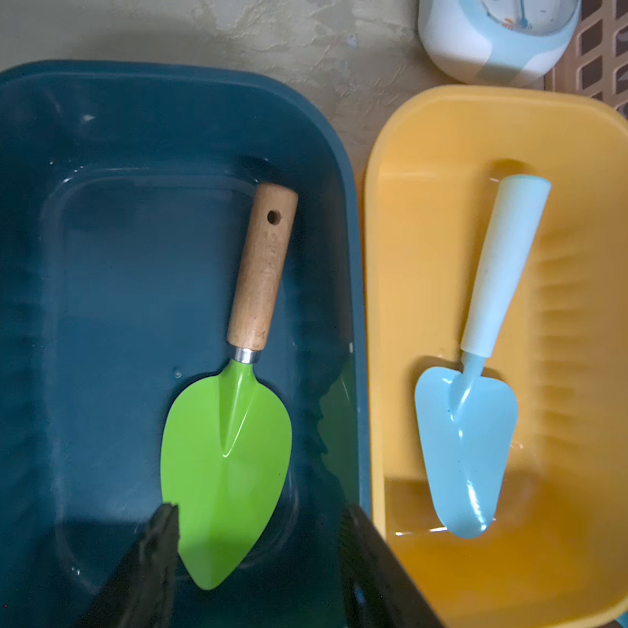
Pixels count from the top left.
Relative to the green shovel at (228,450), the yellow box at (604,338) is on the right in the image.
The yellow box at (604,338) is the target; the vertical direction the green shovel at (228,450) needs to travel in the image is up.
